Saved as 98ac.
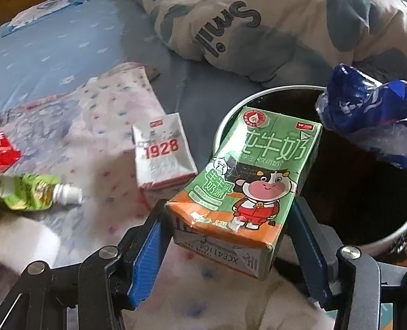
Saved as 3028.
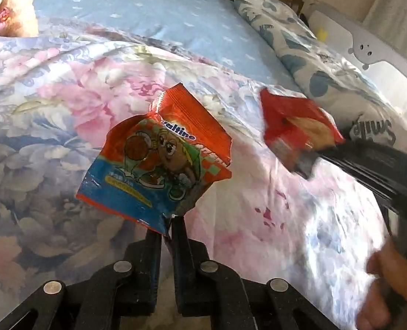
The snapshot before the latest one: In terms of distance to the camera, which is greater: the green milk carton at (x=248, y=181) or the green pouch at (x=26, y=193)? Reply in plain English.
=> Of the green milk carton at (x=248, y=181) and the green pouch at (x=26, y=193), the one sitting further away is the green pouch.
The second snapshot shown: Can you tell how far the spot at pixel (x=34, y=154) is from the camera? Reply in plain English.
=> The picture puts the spot at pixel (x=34, y=154) at a depth of 12.5 centimetres.
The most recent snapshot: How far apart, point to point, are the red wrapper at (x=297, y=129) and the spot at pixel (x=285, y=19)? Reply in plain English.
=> Taking depth into account, the red wrapper at (x=297, y=129) and the spot at pixel (x=285, y=19) are 168.0 centimetres apart.
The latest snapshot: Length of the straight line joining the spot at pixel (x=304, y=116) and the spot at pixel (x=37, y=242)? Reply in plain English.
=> Taking depth into account, the spot at pixel (x=304, y=116) and the spot at pixel (x=37, y=242) are 21.1 centimetres apart.
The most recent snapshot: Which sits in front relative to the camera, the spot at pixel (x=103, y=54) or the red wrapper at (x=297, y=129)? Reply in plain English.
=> Checking the spot at pixel (x=103, y=54) against the red wrapper at (x=297, y=129), the one with less depth is the red wrapper at (x=297, y=129).
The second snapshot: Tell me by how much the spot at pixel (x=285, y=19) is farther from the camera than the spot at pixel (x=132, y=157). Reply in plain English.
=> The additional distance from the camera to the spot at pixel (x=285, y=19), beyond the spot at pixel (x=132, y=157), is 126.8 centimetres.
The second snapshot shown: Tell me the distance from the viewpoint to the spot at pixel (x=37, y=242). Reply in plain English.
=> The spot at pixel (x=37, y=242) has a depth from the camera of 9.5 centimetres.
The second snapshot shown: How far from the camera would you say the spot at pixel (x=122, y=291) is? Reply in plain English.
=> The picture puts the spot at pixel (x=122, y=291) at a depth of 6.3 centimetres.
